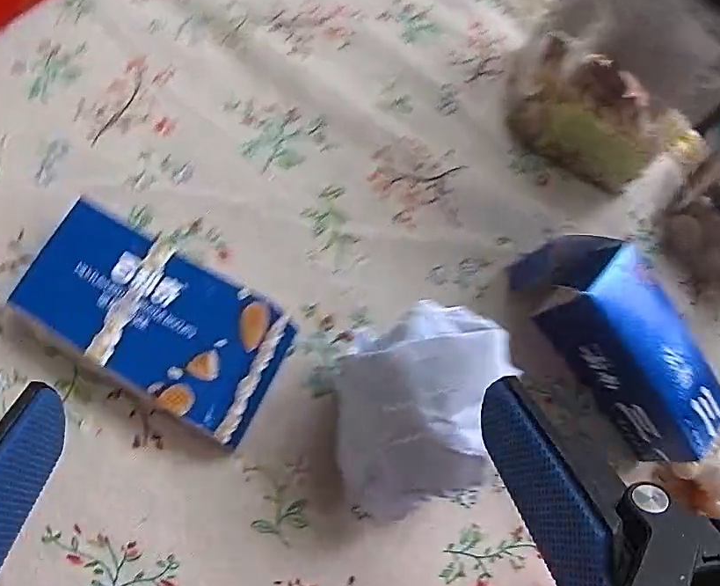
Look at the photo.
[request] distance from camera to the floral table seen at [195, 54] in mm? Write numbers in words. Answer missing if you can't see it.
[reply] Two hundred fifty-seven millimetres.
[request] Which is nearer to us in this shot, the crumpled paper ball or point [563, 340]? Answer missing if you can't see it.
[reply] The crumpled paper ball.
[request] Which object, point [527, 428] or point [102, 509], has more distance to the camera?
[reply] Point [102, 509].
[request] I want to know how far the flat blue box seen at [150, 318] is from point [303, 308]. In mm, please. Write numbers in words. Answer missing if you can't see it.
[reply] Sixty-five millimetres.
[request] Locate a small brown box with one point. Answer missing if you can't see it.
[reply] missing
